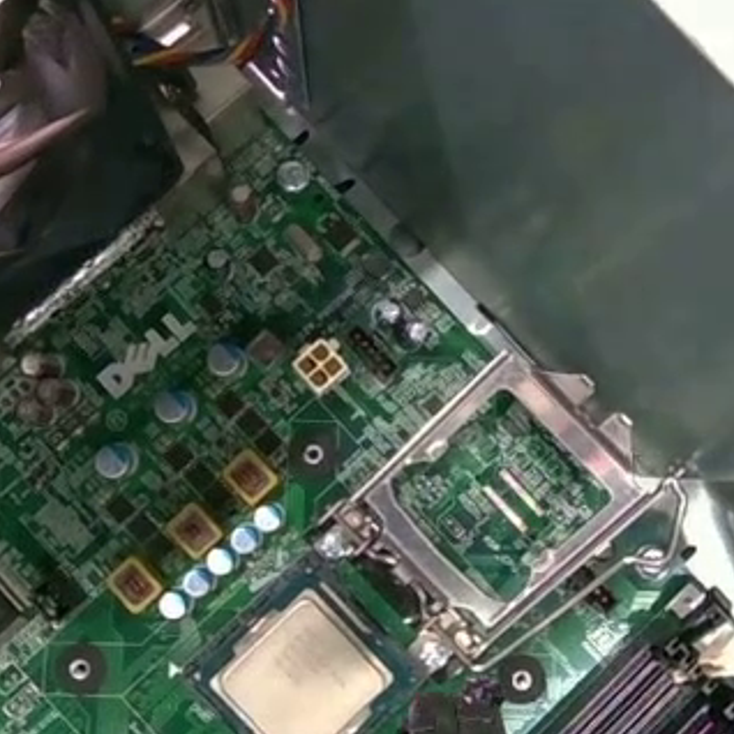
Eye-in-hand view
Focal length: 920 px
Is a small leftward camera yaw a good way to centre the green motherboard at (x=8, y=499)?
yes
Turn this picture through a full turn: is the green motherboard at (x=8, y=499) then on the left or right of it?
left
